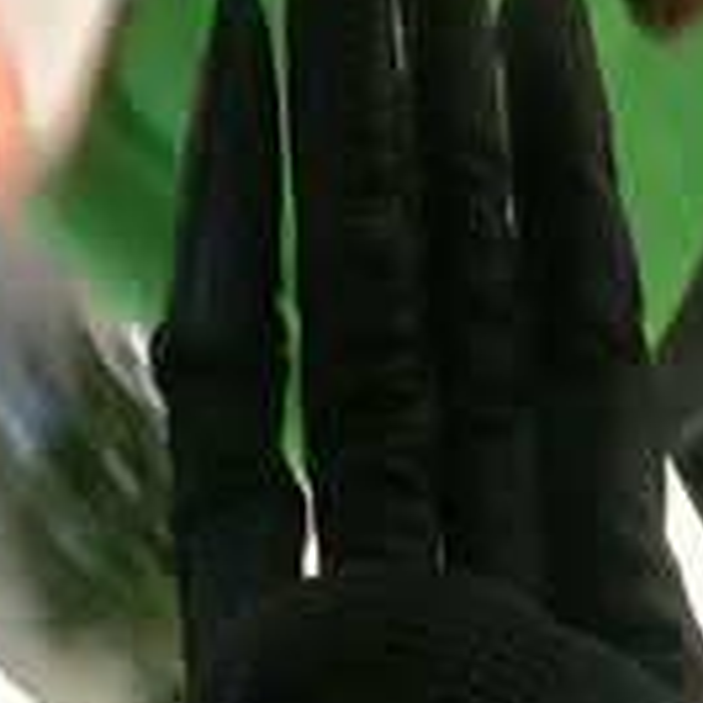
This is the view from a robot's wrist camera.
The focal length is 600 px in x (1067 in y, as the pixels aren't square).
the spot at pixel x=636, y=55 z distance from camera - 1.34 m
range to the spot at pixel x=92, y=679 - 2.44 m
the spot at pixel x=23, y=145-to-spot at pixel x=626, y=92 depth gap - 1.05 m
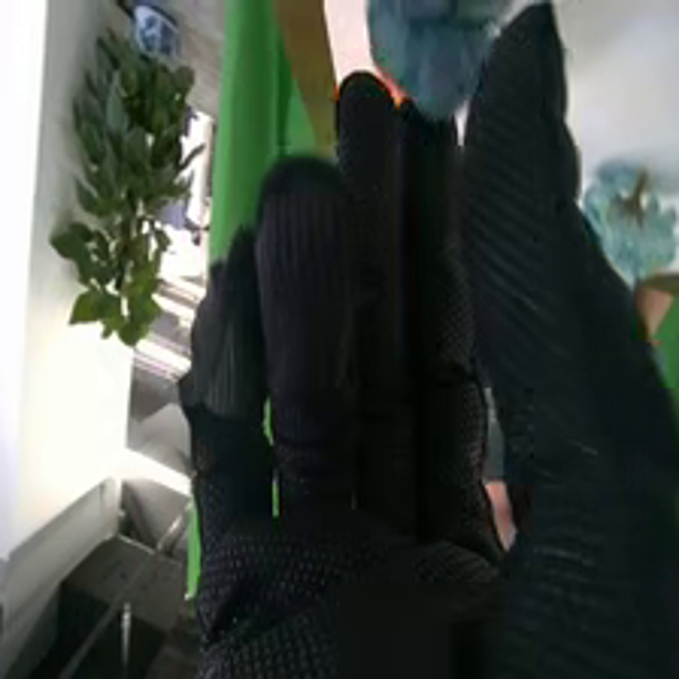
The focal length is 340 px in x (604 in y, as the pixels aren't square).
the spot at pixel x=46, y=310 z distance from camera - 1.92 m
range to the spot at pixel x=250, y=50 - 1.15 m
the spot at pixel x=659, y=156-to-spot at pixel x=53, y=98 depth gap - 1.63 m
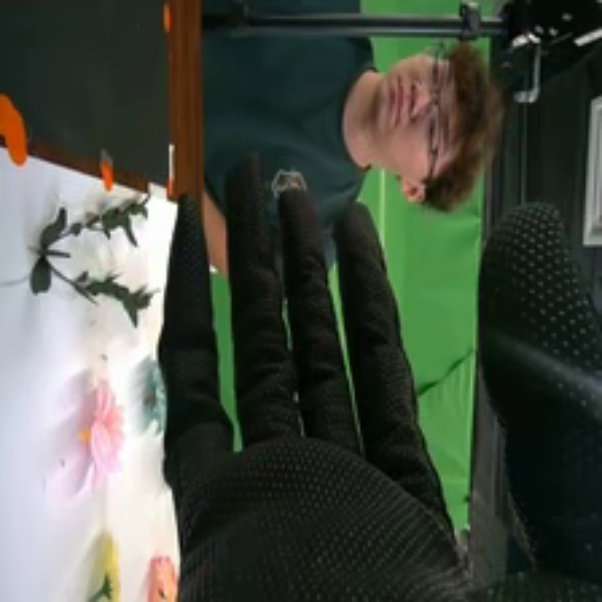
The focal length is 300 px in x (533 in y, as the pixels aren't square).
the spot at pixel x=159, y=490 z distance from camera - 0.35 m
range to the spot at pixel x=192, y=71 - 0.45 m
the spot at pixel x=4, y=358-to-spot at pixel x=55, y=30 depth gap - 0.03 m
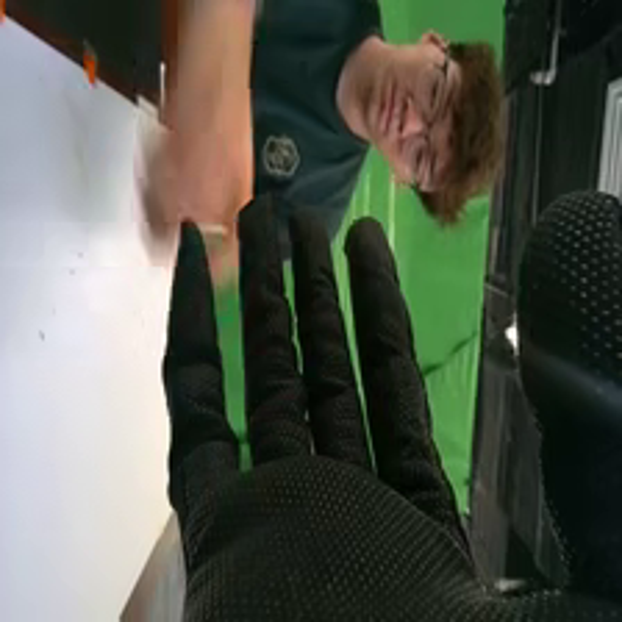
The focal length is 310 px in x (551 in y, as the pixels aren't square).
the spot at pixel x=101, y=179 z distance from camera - 0.28 m
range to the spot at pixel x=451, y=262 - 1.50 m
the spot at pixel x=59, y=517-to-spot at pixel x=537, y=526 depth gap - 2.10 m
